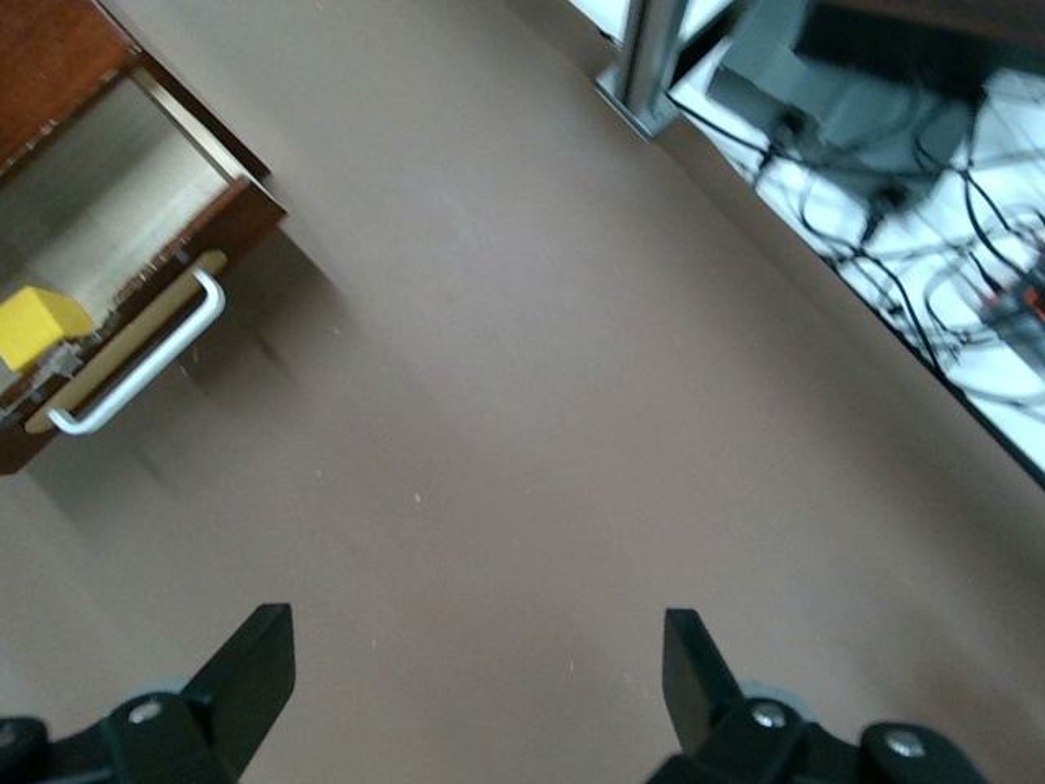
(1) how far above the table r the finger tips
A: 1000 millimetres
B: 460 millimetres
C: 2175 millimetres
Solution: B
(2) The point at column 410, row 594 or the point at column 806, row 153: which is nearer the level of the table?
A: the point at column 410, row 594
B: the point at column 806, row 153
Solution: A
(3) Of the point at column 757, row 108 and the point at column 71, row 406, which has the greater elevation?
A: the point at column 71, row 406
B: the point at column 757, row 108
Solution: A
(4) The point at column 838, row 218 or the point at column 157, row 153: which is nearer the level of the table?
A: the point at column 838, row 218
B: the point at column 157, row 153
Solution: A
